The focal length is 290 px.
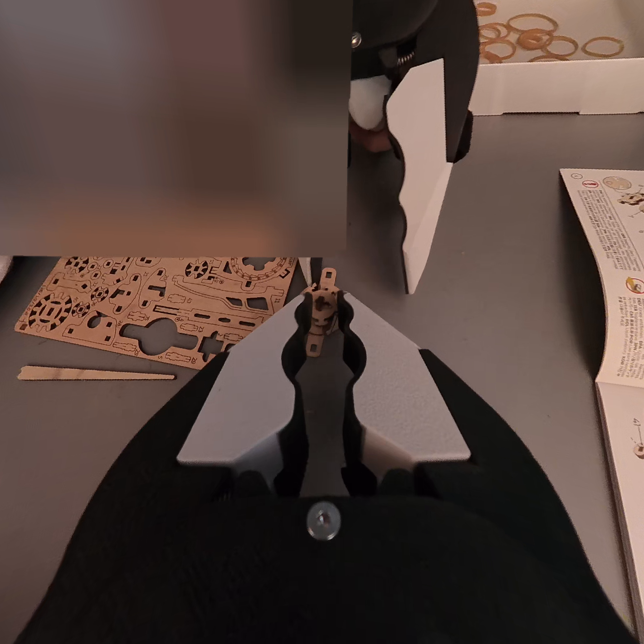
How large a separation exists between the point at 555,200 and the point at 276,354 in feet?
0.691

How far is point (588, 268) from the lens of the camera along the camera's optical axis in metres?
0.164

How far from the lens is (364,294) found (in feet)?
0.582

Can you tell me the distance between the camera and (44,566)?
0.466 ft

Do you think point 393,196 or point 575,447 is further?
point 393,196

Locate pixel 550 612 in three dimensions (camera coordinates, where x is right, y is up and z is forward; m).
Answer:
(0.032, -0.041, 0.040)

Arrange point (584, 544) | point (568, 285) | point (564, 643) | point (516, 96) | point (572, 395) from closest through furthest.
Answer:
1. point (564, 643)
2. point (584, 544)
3. point (572, 395)
4. point (568, 285)
5. point (516, 96)

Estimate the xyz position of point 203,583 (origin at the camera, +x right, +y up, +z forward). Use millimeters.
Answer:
(-18, -39, 44)

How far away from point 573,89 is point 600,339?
0.599ft

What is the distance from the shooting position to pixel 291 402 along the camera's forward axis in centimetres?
7.7

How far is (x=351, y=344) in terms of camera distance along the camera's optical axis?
0.336ft

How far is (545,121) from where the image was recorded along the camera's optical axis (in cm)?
21.3

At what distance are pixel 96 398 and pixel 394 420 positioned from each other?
182mm

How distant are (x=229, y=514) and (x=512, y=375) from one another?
150mm

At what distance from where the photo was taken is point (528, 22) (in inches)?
10.30

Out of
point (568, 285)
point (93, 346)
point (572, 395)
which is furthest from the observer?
point (93, 346)

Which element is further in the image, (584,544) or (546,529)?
(584,544)

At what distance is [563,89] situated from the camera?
0.653ft

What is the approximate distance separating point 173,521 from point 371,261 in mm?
163

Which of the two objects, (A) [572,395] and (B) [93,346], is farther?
(B) [93,346]

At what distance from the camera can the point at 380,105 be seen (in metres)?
0.155

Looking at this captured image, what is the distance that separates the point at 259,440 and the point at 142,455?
0.084 ft

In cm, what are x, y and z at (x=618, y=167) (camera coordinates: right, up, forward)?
(19.9, 10.3, 18.8)
